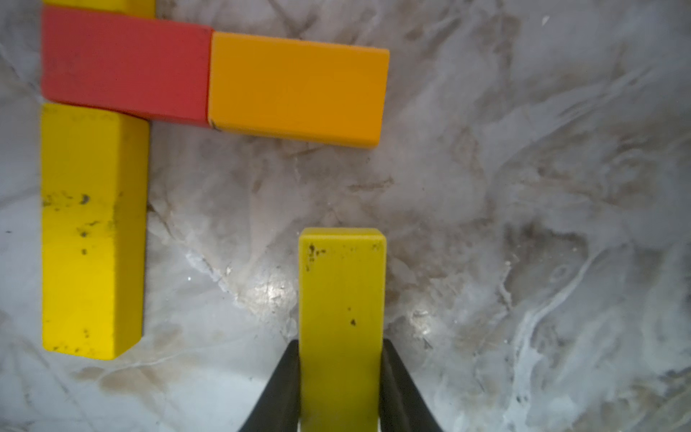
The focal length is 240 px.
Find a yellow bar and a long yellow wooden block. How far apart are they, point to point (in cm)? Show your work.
Yellow bar: at (286, 89), depth ≈ 8.2 cm
Long yellow wooden block: at (94, 143), depth ≈ 8.8 cm
Gap in the image plane ≈ 7.3 cm
Depth gap = 8.8 - 8.2 = 0.6 cm
Straight-line distance = √(gap in the image plane² + depth gap²) = √(7.3² + 0.6²) = 7.3 cm
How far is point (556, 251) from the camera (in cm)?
9.9
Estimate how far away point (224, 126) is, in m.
0.085
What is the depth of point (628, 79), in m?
0.091
